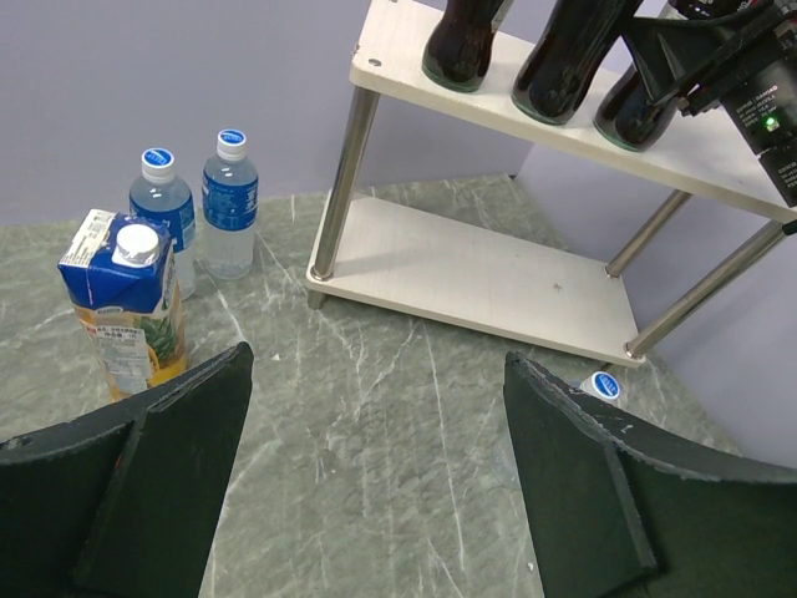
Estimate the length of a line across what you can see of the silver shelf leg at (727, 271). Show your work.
Physical span ≈ 26.1 cm
Endpoints: (629, 356), (782, 225)
Apparent span = √((782 − 629)² + (356 − 225)²) = 201 px
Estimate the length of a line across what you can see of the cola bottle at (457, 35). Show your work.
Physical span ≈ 5.0 cm
Endpoints: (436, 28), (491, 48)
Apparent span = √((491 − 436)² + (48 − 28)²) = 59 px
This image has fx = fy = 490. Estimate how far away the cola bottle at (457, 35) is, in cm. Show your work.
Distance = focal length × physical span ÷ apparent span = 490 × 5.0 ÷ 59 = 41.5 cm
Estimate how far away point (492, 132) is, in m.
0.924
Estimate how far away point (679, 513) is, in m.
0.058
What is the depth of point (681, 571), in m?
0.061
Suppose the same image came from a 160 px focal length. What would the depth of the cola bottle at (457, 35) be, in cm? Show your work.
Distance = focal length × physical span ÷ apparent span = 160 × 5.0 ÷ 59 = 13.6 cm
